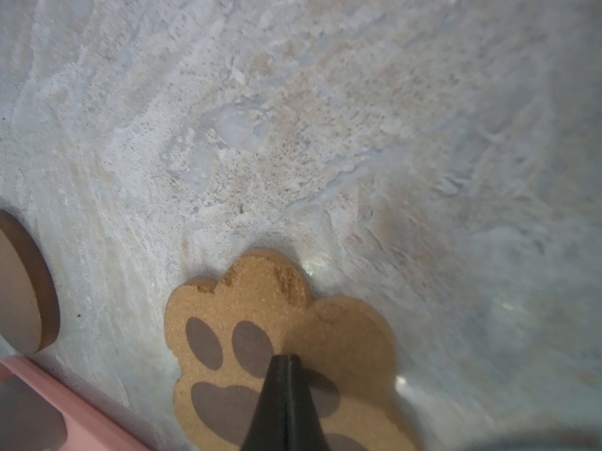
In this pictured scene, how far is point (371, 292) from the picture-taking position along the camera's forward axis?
3.38 inches

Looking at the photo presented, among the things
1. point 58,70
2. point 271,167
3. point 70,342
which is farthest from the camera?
point 70,342

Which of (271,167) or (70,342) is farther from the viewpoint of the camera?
(70,342)

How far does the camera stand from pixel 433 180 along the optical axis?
0.072 metres

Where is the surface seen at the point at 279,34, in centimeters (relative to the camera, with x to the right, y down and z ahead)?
(-0.7, -5.5, 7.8)

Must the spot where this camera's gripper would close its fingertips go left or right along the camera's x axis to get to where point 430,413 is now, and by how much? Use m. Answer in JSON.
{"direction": "right", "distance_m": 0.050}

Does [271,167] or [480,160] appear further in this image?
[271,167]

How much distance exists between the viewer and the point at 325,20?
7.3cm

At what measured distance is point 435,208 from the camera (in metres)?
0.074

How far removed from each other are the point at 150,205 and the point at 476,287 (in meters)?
0.129

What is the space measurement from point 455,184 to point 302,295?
0.186 feet

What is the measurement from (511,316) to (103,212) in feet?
0.574

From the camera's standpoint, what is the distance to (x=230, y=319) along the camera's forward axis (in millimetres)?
103

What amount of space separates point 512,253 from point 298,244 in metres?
0.060

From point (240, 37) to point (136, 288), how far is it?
12.5cm

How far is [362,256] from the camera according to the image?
0.084 m

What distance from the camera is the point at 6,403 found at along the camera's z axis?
184 mm

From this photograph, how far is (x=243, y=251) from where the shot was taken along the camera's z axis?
101 millimetres

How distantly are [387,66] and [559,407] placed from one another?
99 millimetres

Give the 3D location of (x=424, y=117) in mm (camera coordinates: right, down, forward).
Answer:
(33, -27, 70)

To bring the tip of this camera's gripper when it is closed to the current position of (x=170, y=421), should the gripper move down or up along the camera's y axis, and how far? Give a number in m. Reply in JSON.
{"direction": "down", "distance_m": 0.060}

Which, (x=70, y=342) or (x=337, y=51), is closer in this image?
(x=337, y=51)

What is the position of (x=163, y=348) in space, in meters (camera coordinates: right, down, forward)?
(-0.075, 0.063, 0.135)

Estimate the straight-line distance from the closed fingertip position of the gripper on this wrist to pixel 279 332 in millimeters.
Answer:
13

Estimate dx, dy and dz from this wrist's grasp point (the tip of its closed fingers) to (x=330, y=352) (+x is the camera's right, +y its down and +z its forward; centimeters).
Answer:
(1.7, -0.9, -0.5)

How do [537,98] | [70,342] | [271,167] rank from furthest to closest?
[70,342] → [271,167] → [537,98]

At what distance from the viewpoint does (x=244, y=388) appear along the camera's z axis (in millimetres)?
109
